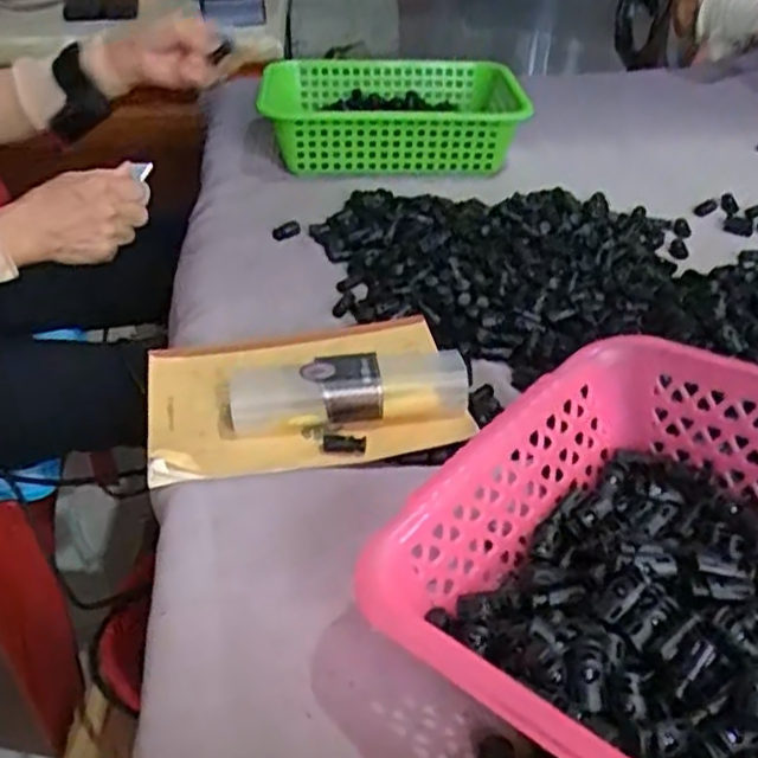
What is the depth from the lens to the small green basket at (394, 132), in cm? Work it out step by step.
Edges: (257, 110), (534, 110)
Physical size across the view: about 33.0 cm
Size in the image = 534 - 257 = 277 px
Focal length: about 800 px
Depth = focal length * physical size / size in the image = 800 * 33.0 / 277 = 95.3 cm
